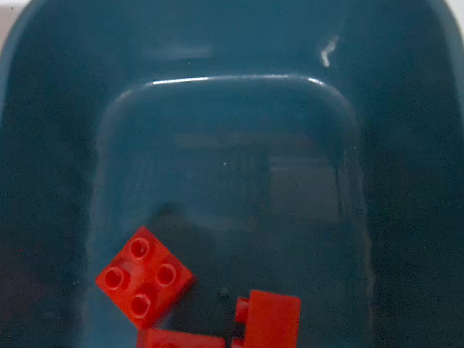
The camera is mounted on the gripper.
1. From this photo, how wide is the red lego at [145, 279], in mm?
31 mm
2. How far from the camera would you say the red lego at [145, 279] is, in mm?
151 mm
